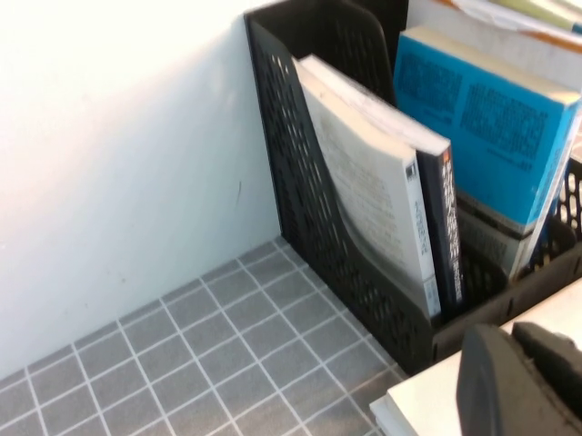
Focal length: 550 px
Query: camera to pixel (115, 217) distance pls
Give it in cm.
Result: about 54.1 cm
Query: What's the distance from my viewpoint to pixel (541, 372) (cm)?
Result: about 9.0 cm
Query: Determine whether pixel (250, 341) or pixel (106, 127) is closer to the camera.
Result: pixel (106, 127)
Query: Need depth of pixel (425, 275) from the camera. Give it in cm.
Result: about 43.9 cm
